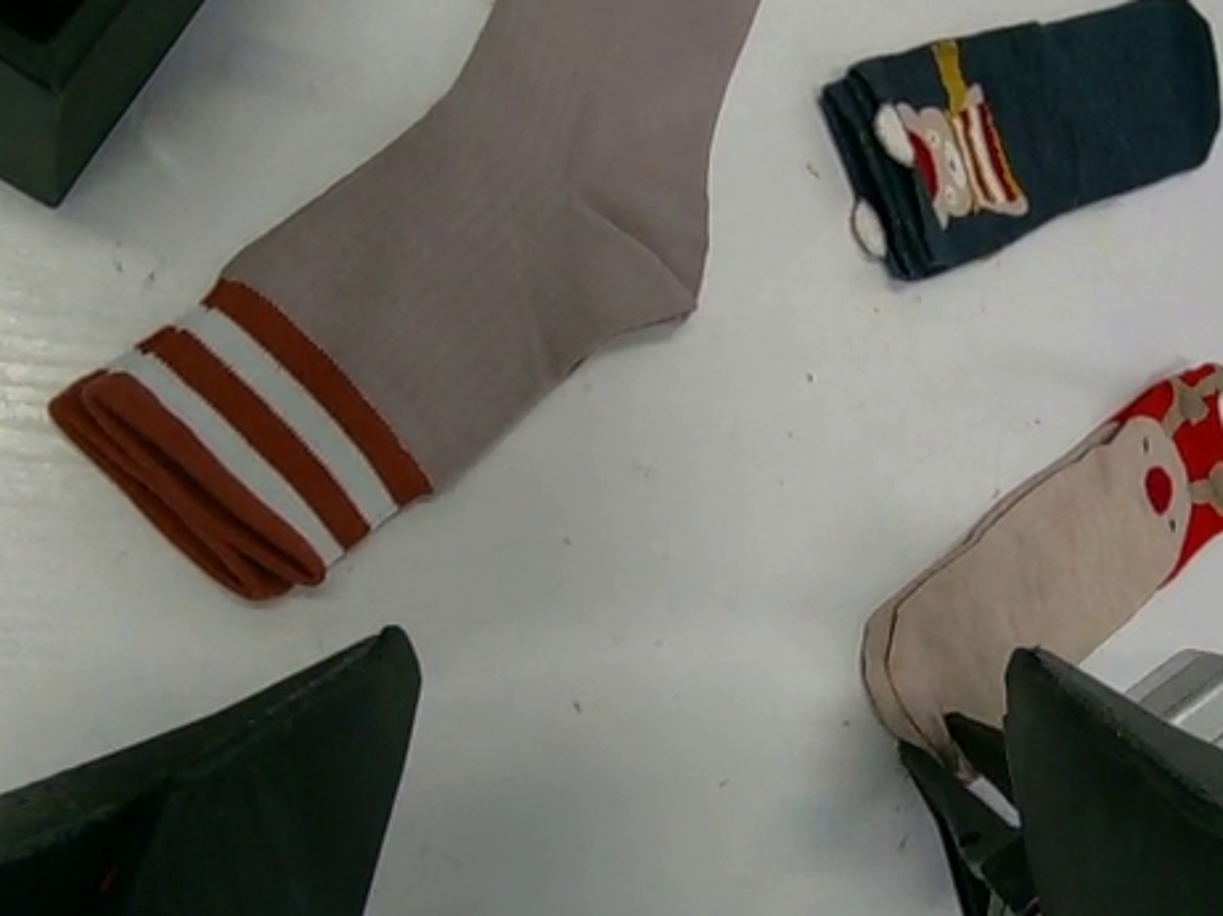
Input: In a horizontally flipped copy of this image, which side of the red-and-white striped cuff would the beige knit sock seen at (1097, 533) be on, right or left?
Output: left
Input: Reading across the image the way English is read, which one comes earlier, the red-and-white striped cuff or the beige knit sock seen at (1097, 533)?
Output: the red-and-white striped cuff
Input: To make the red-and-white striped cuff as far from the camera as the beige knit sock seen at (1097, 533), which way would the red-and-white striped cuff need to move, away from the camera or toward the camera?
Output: away from the camera
